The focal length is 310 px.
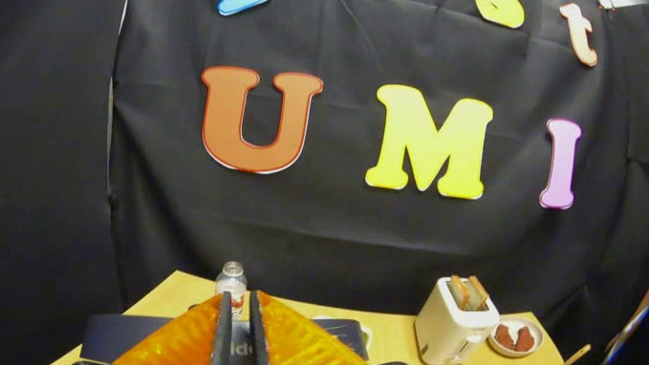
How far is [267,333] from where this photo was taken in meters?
0.106

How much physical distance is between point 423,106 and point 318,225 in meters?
0.433

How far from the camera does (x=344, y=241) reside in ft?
2.472

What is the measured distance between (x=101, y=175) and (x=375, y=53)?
846mm

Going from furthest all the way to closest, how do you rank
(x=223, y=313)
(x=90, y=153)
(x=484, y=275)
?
(x=484, y=275)
(x=90, y=153)
(x=223, y=313)

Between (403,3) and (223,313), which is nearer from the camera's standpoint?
(223,313)

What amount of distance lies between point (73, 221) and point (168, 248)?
297 mm

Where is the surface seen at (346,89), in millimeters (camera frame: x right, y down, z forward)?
(63, -262, 735)

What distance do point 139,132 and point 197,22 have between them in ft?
1.271

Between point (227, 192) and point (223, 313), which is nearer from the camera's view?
point (223, 313)

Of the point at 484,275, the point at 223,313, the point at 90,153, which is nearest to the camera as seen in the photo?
the point at 223,313

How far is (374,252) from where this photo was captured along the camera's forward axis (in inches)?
29.91

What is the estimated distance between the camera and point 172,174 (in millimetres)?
712

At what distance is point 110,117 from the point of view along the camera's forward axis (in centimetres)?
68.3

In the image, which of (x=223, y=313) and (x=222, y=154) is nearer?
(x=223, y=313)

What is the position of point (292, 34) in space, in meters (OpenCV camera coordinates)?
(-0.064, -0.431, 0.703)

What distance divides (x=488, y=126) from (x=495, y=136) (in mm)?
33

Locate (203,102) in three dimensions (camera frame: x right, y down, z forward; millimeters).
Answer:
(-311, -238, 725)

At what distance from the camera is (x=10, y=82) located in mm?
359

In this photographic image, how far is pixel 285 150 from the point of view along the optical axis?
2.430ft

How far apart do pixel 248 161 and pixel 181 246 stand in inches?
13.38

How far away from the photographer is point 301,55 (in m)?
0.716

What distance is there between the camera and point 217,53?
69.9 cm
